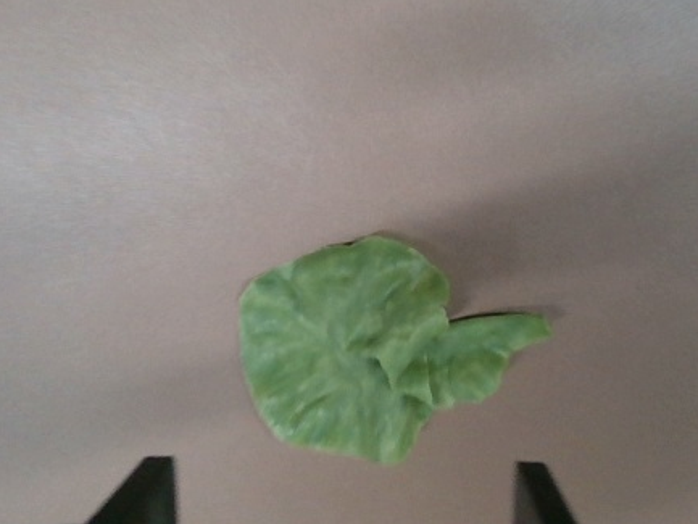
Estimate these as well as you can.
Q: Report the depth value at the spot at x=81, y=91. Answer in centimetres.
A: 26.8cm.
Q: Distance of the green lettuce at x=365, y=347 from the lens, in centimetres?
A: 28.9cm.
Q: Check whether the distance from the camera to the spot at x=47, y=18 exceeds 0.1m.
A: Yes.
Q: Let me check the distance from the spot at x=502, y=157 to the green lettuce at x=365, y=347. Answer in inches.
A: 4.2in.
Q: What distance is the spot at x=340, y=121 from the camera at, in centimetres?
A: 26.9cm.
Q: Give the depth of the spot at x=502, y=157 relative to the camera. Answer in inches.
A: 10.7in.
